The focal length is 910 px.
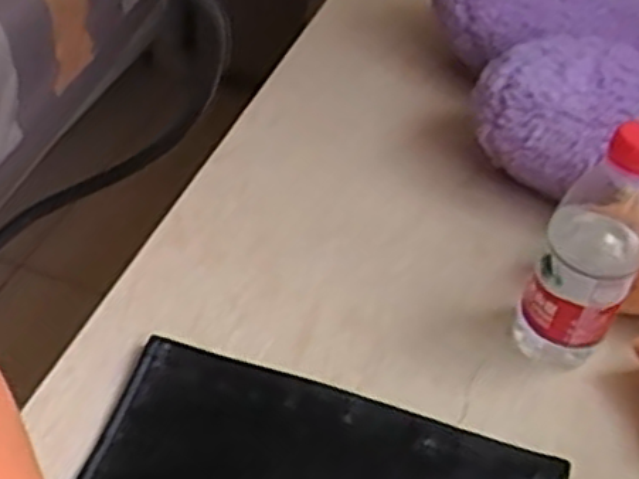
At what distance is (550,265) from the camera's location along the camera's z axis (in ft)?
1.86

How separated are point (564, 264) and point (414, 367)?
0.12 meters

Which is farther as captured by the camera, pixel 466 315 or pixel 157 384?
pixel 466 315

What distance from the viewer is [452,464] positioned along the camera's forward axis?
548 mm

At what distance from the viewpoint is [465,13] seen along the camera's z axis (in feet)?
2.66

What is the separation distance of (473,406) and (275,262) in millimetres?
183

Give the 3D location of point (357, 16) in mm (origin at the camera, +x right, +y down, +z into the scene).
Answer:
(40, -231, 944)

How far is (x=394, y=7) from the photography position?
0.93m

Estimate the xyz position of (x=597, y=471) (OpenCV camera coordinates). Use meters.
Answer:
(0.168, 0.140, 0.552)

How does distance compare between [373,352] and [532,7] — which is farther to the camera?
[532,7]

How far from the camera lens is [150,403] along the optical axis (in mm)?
558

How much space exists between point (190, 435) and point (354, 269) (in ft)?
0.63

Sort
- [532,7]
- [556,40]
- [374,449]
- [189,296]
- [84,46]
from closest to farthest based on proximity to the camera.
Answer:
[374,449] < [189,296] < [556,40] < [532,7] < [84,46]

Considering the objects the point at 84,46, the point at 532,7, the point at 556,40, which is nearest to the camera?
the point at 556,40

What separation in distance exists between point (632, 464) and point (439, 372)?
0.13 meters

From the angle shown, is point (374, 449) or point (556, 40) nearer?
point (374, 449)

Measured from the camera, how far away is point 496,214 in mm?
735

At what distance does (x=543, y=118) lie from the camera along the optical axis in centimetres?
67.5

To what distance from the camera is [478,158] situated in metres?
0.77

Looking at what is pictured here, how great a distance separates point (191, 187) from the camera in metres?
0.72

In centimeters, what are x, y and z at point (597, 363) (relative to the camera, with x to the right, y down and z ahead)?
(18.6, 8.3, 61.3)

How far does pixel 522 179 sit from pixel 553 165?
3.5cm

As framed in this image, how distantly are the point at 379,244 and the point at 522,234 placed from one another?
0.365 feet
